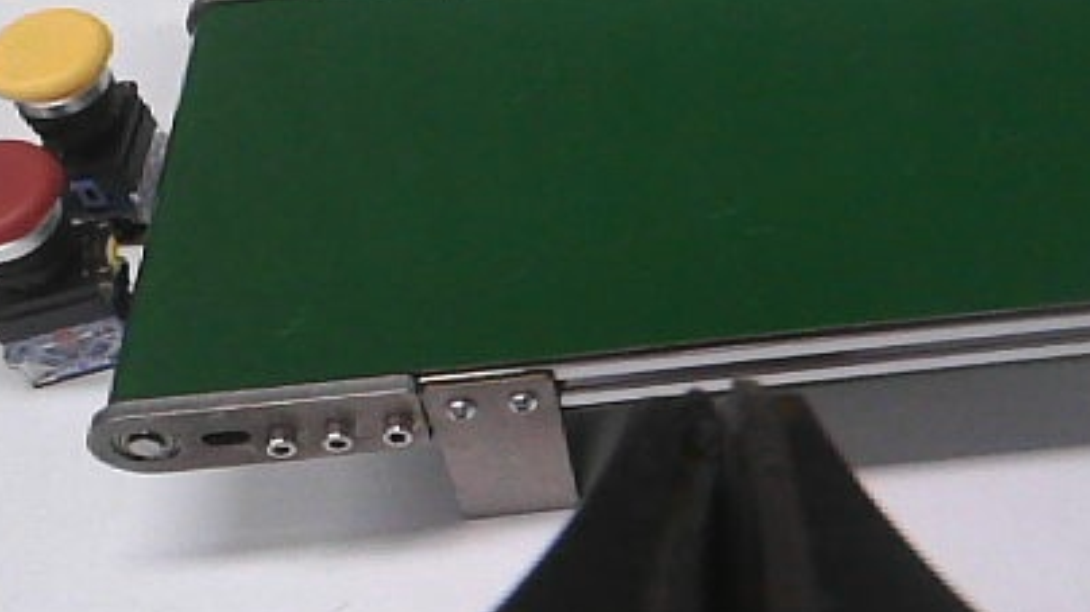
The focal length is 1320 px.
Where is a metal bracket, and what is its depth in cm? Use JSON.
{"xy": [495, 427], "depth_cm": 34.5}
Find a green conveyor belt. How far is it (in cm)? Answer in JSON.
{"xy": [573, 165], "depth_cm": 37.6}
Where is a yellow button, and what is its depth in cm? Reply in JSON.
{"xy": [47, 57], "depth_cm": 40.2}
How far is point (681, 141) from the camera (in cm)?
38.1
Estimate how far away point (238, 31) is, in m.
0.417
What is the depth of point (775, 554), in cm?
8.5
